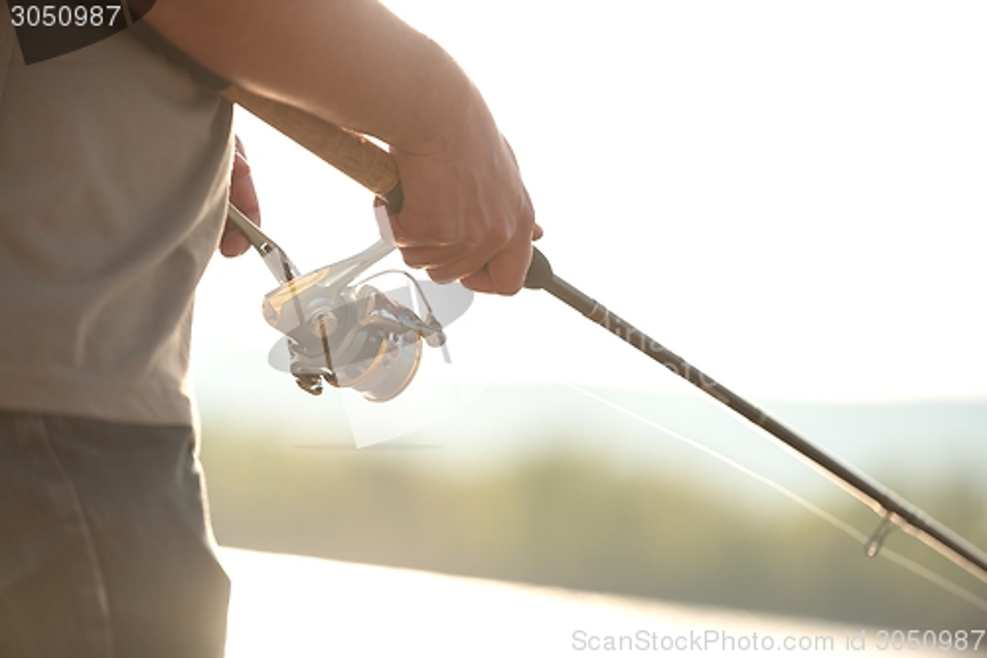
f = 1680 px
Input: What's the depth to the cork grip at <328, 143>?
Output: Around 88.5 cm
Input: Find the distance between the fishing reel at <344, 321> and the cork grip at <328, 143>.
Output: Around 17.7 cm
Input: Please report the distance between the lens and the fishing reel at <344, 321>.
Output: Around 103.5 cm
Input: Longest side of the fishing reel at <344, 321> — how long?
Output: Around 15.0 cm
